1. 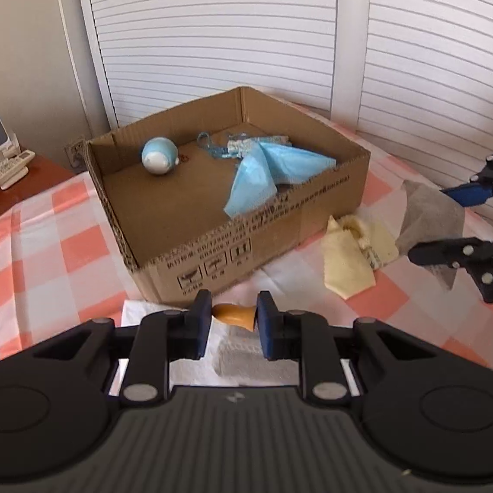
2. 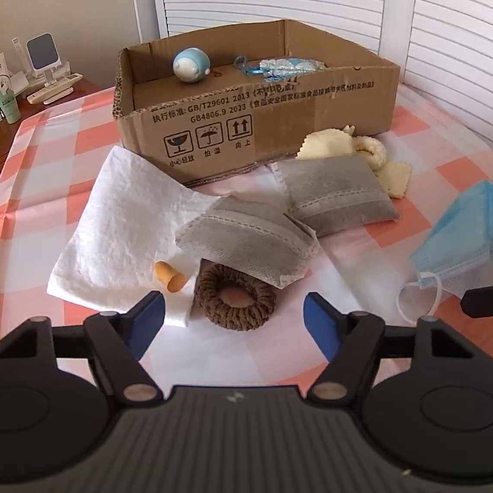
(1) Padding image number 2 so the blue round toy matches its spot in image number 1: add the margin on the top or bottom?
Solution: Top
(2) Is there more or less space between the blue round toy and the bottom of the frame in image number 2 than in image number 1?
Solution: More
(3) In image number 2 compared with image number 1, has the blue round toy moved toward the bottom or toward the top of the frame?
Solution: Toward the top
